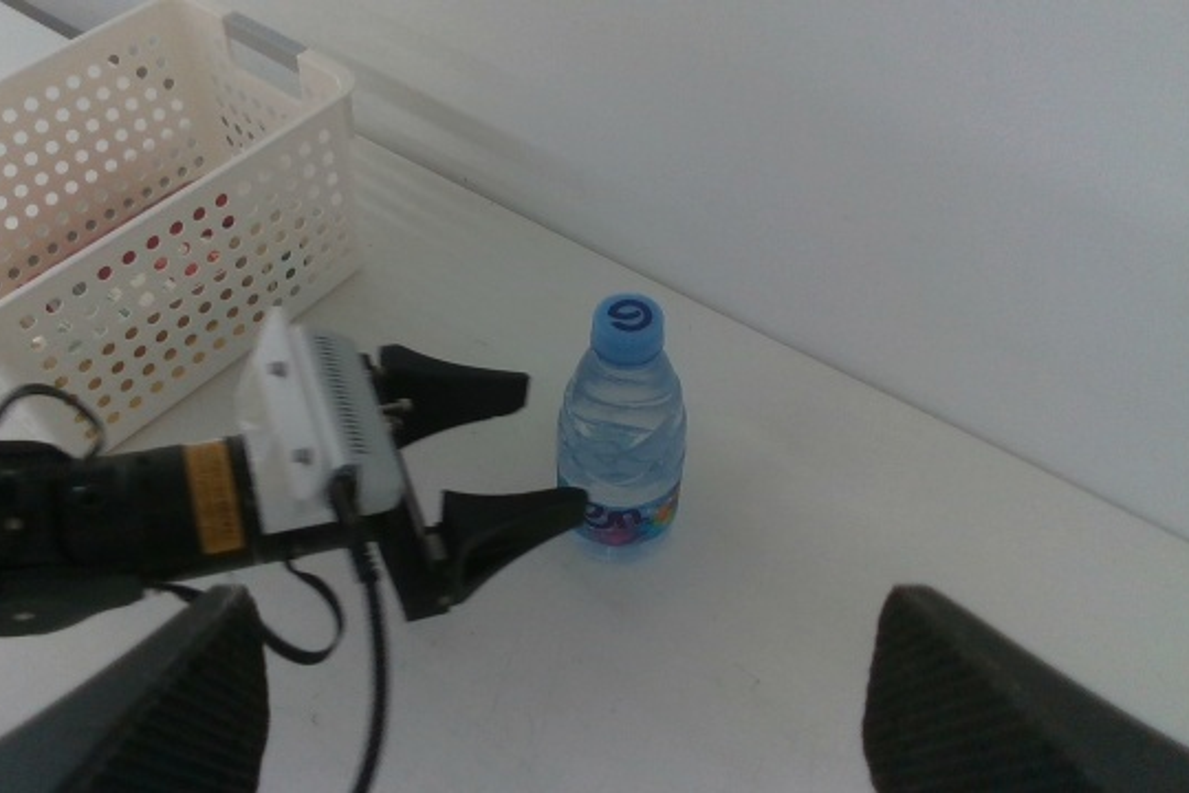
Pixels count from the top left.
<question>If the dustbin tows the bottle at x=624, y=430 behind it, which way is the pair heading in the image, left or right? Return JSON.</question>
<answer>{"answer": "left"}</answer>
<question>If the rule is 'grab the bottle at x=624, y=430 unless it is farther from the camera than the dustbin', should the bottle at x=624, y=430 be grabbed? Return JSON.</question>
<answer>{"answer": "yes"}</answer>
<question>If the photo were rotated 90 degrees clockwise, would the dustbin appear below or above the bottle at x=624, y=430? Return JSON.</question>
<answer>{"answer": "above"}</answer>
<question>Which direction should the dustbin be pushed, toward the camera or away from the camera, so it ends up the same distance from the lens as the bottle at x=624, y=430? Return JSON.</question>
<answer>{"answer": "toward the camera"}</answer>
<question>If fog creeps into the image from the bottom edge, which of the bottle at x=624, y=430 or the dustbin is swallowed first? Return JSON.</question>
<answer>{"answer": "the bottle"}</answer>
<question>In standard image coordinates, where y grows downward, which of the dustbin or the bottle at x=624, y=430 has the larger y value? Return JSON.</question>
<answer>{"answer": "the bottle"}</answer>
